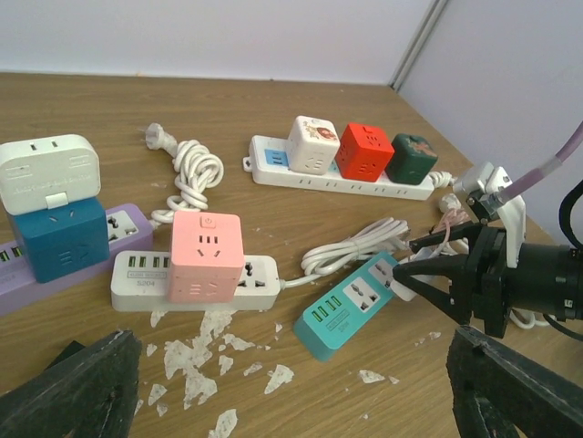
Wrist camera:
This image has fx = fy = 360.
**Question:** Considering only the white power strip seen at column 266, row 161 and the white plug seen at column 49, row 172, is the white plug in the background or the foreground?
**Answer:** the foreground

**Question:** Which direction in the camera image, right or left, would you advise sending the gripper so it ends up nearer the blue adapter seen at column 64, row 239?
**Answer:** left

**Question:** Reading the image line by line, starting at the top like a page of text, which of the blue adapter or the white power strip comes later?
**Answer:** the blue adapter

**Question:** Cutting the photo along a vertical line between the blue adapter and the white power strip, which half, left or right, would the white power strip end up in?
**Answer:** right

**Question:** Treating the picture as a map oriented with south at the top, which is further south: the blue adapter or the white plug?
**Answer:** the white plug

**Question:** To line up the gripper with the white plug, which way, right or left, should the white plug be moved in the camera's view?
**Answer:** right

